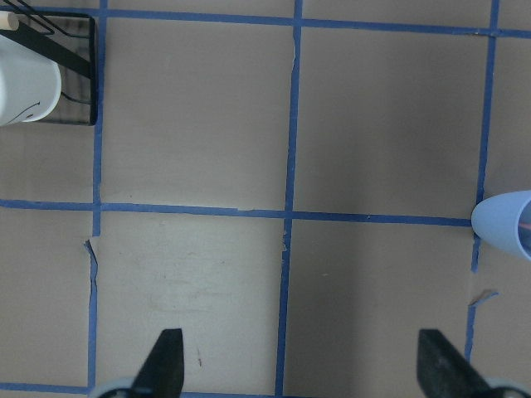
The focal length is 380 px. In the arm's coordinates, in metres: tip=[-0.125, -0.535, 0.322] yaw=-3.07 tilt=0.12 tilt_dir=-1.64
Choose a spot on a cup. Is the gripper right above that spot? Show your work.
Cup: pixel (502, 217)
Where the gripper would land: (275, 247)
Offset right in the picture ≈ 0.235 m
Offset up in the picture ≈ 0.036 m
Picture right, in the arm's axes = (cos(yaw), sin(yaw)) = (cos(-3.07), sin(-3.07)) = (-0.997, -0.072)
Picture up, in the arm's axes = (-sin(yaw), cos(yaw)) = (0.072, -0.997)
Move = offset right × picture right + offset up × picture up = 0.235 × (-0.997, -0.072) + 0.036 × (0.072, -0.997) = (-0.232, -0.053) m
Target = tip + move = (-0.125, -0.535) + (-0.232, -0.053) = (-0.357, -0.588) m
Length of the move = √((-0.232)² + (-0.053)²) = 0.238 m
Lined up (within 0.02 m)? 0.238 ≥ 0.02, so no
